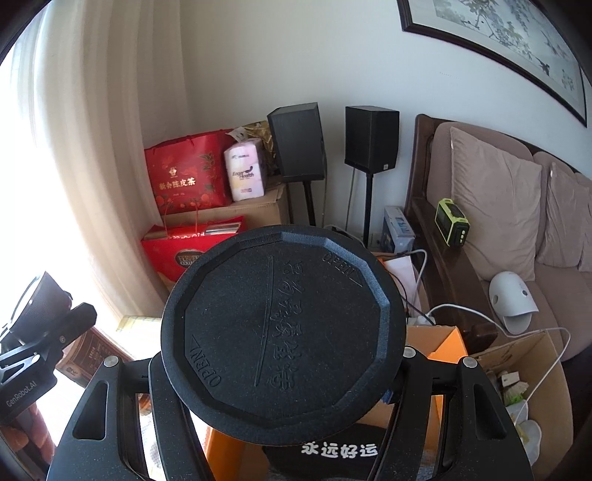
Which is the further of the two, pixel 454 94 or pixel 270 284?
pixel 454 94

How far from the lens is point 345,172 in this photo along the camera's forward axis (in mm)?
871

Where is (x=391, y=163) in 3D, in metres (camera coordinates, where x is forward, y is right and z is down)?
(0.717, 0.360, -0.292)

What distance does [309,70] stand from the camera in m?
0.661

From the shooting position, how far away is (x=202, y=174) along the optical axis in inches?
21.86

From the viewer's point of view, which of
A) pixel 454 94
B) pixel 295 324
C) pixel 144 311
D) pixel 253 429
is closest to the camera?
pixel 253 429

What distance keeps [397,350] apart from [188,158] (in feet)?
2.032

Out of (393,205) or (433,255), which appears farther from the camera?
(393,205)

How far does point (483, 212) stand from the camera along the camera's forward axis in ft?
1.815

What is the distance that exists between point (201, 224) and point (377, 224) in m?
0.774

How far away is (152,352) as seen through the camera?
0.343 meters

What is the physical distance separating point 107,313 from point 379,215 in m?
1.066

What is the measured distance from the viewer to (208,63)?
24.56 inches

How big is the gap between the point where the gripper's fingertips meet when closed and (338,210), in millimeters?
888

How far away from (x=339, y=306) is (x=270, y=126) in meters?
0.616

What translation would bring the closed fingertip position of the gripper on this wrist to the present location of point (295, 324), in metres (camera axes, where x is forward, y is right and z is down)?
(-0.059, 0.001, -0.011)

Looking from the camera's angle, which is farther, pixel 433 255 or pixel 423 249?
pixel 423 249

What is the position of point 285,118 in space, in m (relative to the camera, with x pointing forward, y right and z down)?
(0.549, -0.012, -0.346)

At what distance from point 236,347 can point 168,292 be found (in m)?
0.764

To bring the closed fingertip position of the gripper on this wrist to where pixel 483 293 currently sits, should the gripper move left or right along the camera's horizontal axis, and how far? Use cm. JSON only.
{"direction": "right", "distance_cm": 45.5}

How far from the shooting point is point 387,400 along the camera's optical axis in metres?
0.061

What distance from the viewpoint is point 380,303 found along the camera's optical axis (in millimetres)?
73

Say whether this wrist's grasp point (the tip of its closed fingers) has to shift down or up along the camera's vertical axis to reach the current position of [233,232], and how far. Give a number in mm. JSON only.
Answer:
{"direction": "up", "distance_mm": 71}

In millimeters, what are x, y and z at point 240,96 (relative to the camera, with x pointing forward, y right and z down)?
(719, -187, -567)

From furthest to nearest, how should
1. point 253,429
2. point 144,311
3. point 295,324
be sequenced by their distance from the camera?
1. point 144,311
2. point 295,324
3. point 253,429

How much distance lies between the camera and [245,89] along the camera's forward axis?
704 millimetres
